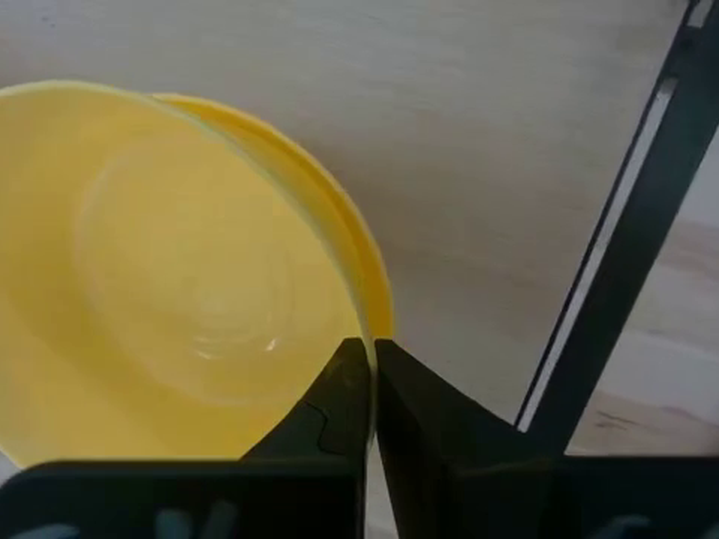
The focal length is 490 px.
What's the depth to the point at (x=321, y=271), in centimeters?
13.5cm
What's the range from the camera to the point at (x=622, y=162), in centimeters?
14.6cm
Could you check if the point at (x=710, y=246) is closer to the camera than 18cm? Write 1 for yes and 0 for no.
0
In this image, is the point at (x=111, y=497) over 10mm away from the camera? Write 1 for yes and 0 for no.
1
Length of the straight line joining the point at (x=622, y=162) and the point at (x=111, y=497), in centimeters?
15.3cm
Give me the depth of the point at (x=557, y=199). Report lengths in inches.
5.9in
